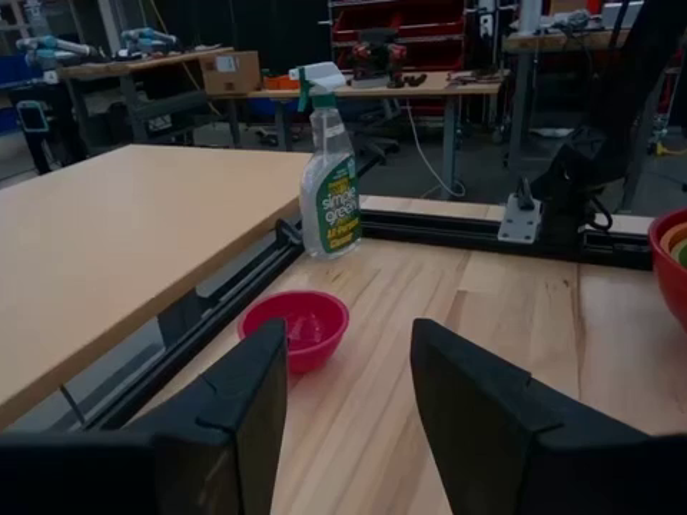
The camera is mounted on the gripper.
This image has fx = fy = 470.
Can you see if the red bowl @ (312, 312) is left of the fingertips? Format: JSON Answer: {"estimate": true}
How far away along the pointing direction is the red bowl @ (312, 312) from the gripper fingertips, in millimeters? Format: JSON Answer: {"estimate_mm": 388}
